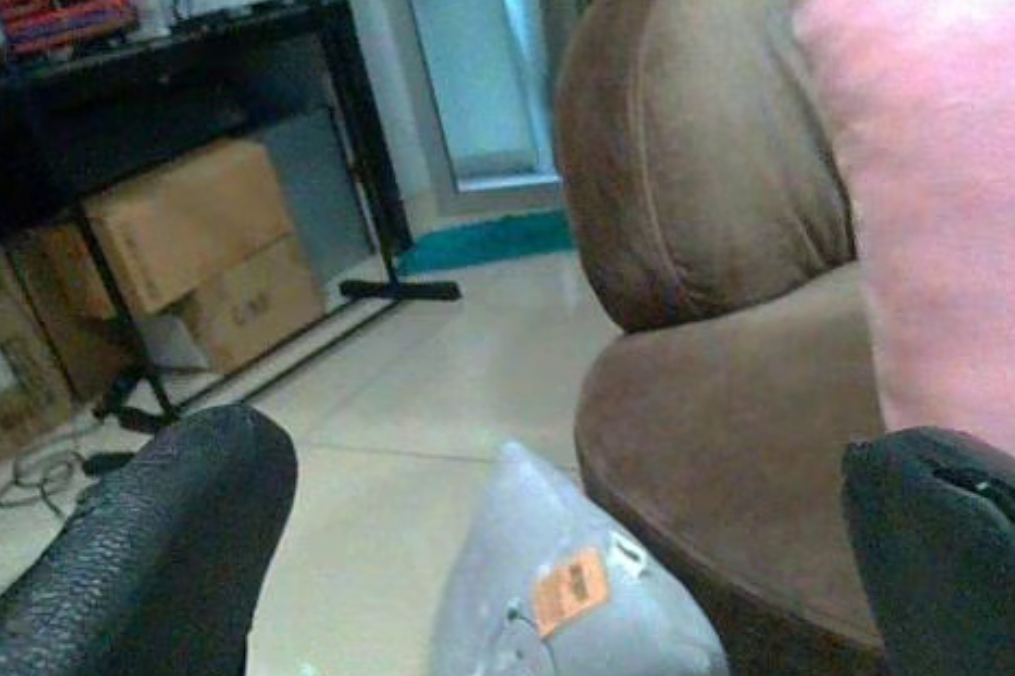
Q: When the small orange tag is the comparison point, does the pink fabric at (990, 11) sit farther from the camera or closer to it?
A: closer
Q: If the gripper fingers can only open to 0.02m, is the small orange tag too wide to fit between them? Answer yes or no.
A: yes
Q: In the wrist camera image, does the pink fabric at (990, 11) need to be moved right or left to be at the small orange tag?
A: left
